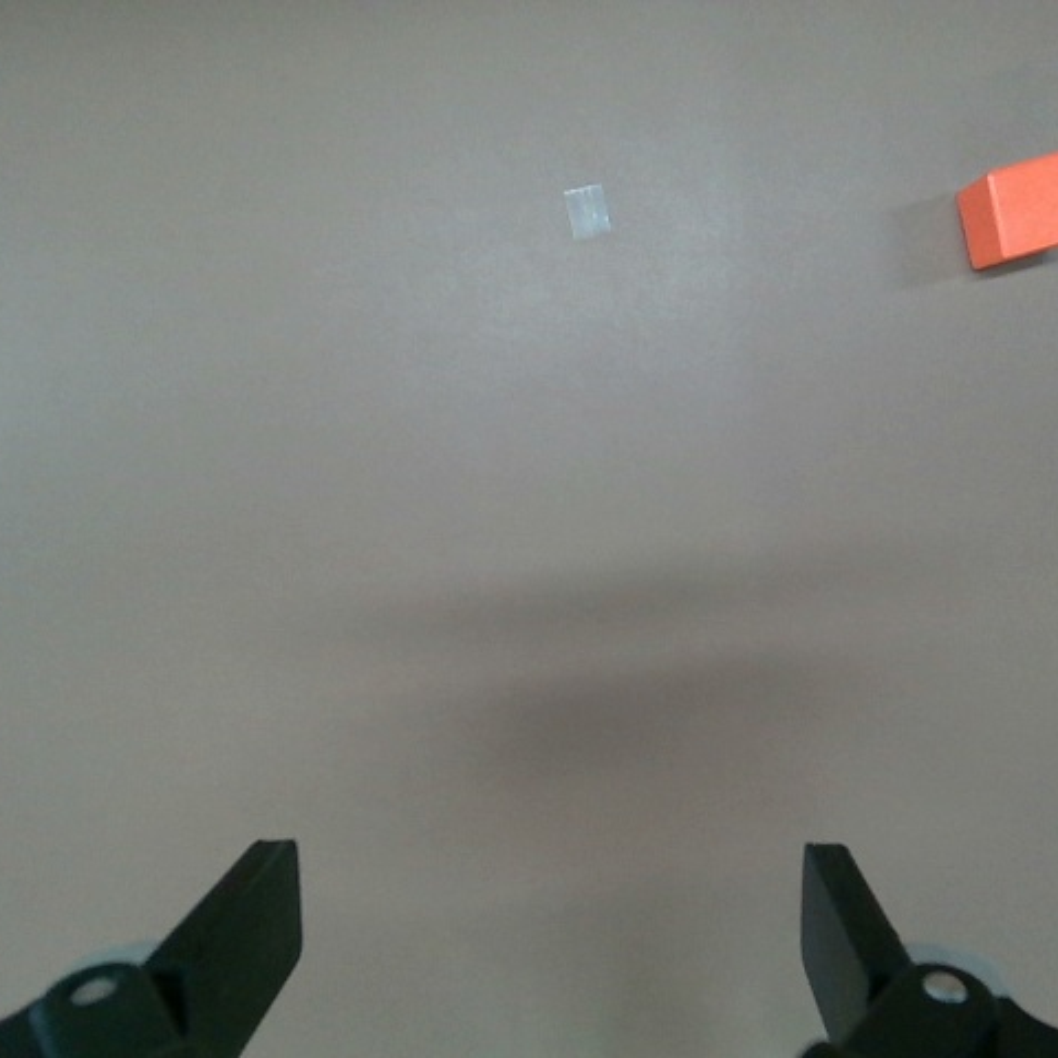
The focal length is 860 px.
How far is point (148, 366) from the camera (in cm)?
56.0
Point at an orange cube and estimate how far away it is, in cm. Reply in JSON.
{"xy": [1021, 210], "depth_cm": 48.7}
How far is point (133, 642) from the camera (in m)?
0.592
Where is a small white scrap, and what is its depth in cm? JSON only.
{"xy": [589, 219], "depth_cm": 53.7}
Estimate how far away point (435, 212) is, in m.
0.539
